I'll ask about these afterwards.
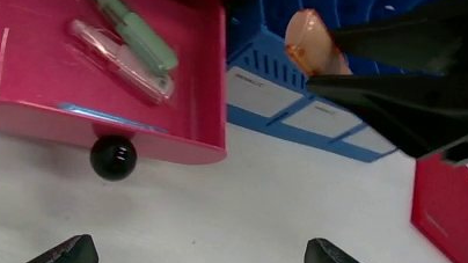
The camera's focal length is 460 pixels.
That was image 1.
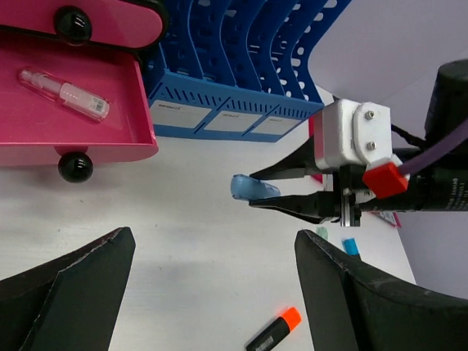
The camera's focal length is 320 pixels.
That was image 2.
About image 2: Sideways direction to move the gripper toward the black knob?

Left

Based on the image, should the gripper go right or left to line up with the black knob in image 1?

Left

